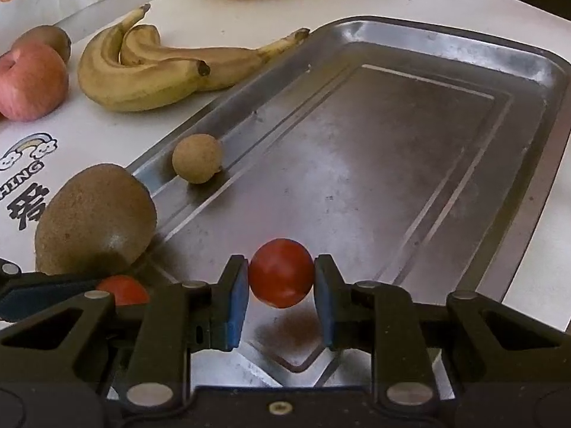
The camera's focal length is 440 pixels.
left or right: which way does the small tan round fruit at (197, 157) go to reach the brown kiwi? Left
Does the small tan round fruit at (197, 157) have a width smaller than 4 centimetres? Yep
